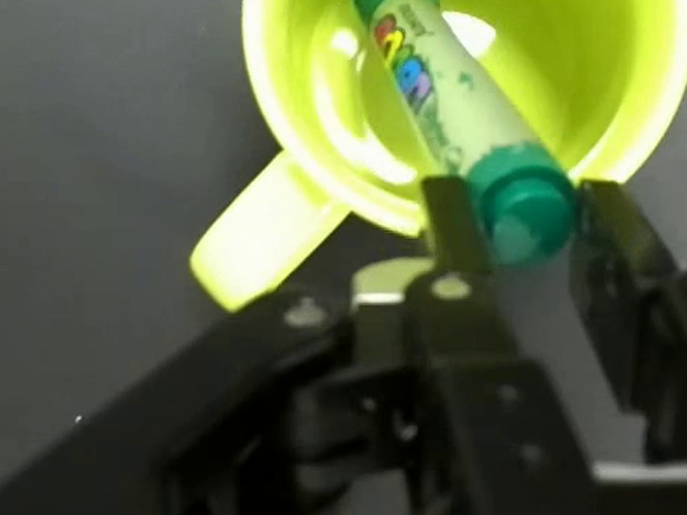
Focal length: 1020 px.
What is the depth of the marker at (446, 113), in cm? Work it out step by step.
Physical size: about 1.8 cm
Edge pixels: (418, 130), (497, 84)
Size in the image = sqrt((497 - 418)^2 + (130 - 84)^2) = 91 px
Distance from the camera = focal length * physical size / size in the image = 1020 * 1.8 / 91 = 20.2 cm
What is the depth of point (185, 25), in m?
0.293
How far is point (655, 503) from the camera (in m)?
0.093
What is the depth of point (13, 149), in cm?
29.3
